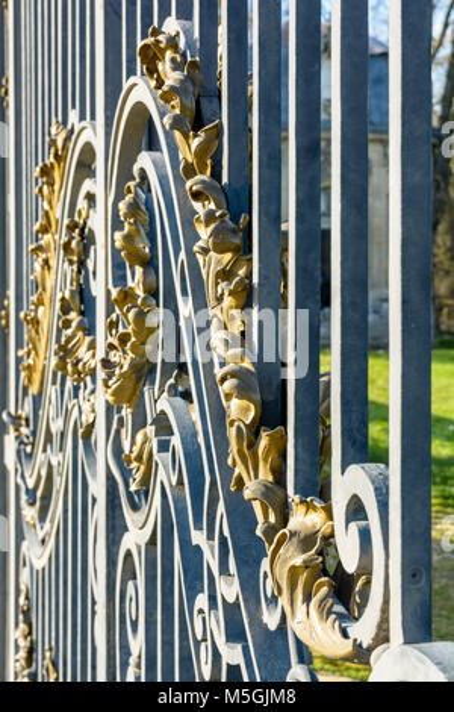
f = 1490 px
measured depth of the gilded leaf ornament at (244, 382): 2.07 m
less depth (the point at (271, 318) vs the point at (416, 309)): the point at (416, 309)
depth reading for the point at (359, 115): 1.85 m
the point at (244, 553) depth from viewpoint: 2.16 m
measured distance the gilded leaf ornament at (244, 382) to the point at (359, 115): 0.42 m
